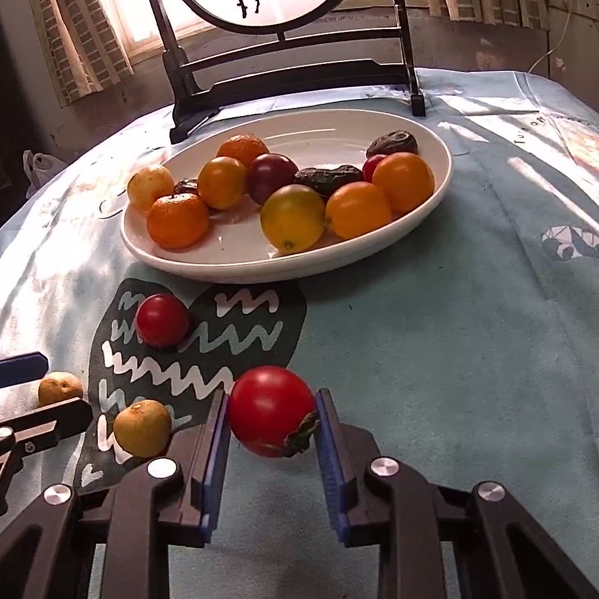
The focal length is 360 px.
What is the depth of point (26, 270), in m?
0.32
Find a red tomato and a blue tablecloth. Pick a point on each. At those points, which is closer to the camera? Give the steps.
Red tomato: pixel (271, 411), depth ≈ 10.4 cm
Blue tablecloth: pixel (482, 366), depth ≈ 14.1 cm
Comparison: 10.4 < 14.1
Closer: red tomato
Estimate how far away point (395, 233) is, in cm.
17.1
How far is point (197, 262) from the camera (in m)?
0.23
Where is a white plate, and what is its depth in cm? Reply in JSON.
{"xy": [443, 178], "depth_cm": 19.7}
